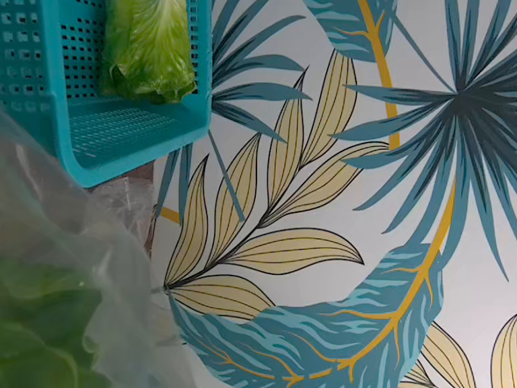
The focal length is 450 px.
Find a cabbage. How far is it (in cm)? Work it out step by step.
Location: (145, 39)
Edge pixels: (107, 11), (188, 15)
Span in the image = √((188 - 107)² + (15 - 11)²) = 81 px
Actual span ≈ 8.9 cm
Depth = focal length × actual span / span in the image = 450 × 8.9 / 81 = 49.4 cm
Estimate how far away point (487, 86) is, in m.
0.66
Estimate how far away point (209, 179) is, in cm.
74.0
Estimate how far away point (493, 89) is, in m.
0.66
